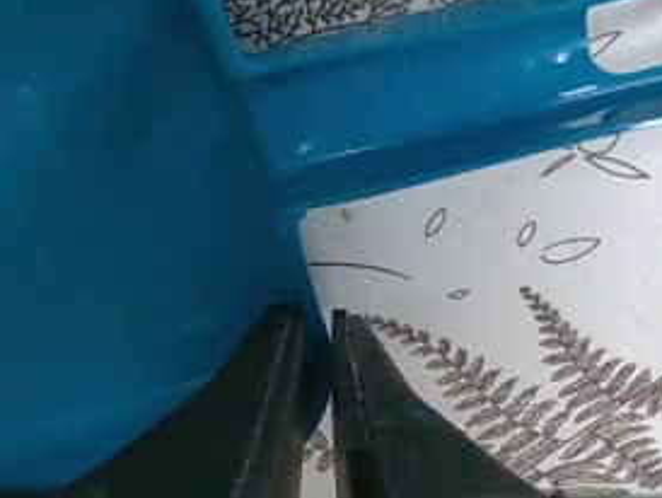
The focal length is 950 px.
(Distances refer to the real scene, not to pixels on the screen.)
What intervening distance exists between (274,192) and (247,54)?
2.2 centimetres

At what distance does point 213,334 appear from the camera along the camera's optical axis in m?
0.162

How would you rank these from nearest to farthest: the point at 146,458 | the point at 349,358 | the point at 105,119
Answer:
the point at 146,458, the point at 349,358, the point at 105,119

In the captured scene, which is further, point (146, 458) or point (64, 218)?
point (64, 218)

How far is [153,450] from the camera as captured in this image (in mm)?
90

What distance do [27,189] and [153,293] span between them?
0.026 m

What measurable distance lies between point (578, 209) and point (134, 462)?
96 mm

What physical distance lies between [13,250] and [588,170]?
9.5 centimetres

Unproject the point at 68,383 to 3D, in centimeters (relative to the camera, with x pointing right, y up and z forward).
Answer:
(-4.6, -2.4, 16.8)

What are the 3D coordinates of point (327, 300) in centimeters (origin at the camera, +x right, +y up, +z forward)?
(-0.1, -0.9, 16.6)

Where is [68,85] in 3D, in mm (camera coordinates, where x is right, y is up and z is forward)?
(-39, 25, 142)

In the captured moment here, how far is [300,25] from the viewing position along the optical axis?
0.142 m

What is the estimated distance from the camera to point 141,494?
0.255 feet

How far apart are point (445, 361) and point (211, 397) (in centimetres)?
7.6

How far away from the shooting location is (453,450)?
91 millimetres

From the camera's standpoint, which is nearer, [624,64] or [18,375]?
[624,64]

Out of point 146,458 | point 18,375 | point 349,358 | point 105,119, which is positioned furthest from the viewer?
point 18,375

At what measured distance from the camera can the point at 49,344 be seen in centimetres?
16.4

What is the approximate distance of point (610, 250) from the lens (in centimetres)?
16.1

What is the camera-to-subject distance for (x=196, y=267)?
154 mm

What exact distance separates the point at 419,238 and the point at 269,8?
0.150 feet

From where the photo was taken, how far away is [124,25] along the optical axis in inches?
5.41

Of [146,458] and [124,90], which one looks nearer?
[146,458]
